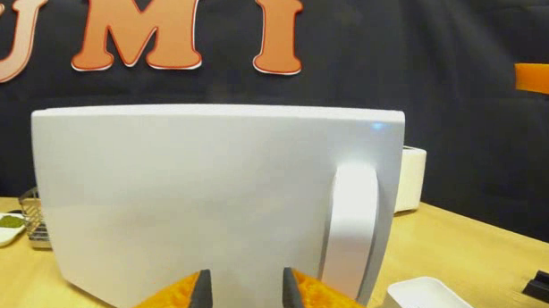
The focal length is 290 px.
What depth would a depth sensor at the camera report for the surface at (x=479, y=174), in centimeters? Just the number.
82
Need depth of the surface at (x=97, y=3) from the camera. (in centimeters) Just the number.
58
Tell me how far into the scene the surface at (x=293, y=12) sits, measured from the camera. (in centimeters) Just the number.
79
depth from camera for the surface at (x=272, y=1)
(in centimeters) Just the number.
76
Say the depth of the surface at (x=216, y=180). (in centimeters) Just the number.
17
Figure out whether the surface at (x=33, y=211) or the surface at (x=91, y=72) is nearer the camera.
surface at (x=33, y=211)
